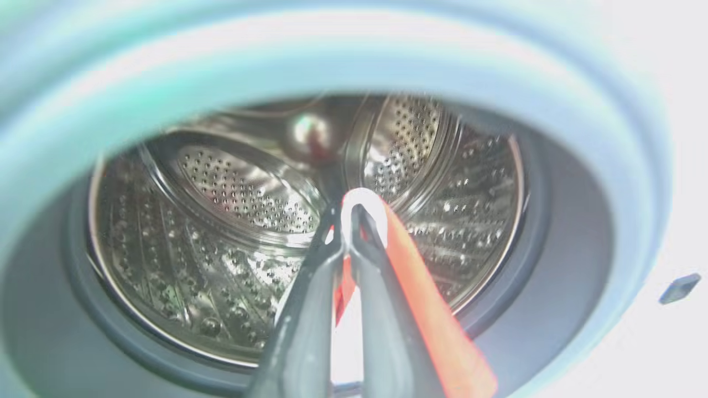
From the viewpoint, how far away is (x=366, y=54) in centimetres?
6.4

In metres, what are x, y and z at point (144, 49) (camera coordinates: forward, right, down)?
(0.058, -0.045, -0.031)

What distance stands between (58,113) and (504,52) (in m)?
0.11

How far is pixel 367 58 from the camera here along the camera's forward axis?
64 millimetres

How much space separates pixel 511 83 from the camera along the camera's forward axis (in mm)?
69

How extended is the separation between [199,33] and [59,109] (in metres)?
0.04

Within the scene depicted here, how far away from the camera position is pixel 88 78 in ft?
0.19

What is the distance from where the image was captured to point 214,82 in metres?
0.06

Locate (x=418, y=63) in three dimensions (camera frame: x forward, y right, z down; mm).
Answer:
(66, 16, -31)

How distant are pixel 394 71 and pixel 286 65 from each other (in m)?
0.03

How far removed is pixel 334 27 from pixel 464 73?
3.4 cm

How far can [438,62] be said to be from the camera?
6.6 centimetres

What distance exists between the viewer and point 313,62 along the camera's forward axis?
0.06 m

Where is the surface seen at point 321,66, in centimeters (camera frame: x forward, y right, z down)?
(6.4, -0.7, -3.0)

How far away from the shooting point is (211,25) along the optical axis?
57mm

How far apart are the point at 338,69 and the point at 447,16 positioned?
0.03 m

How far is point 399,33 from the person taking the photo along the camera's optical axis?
62 millimetres
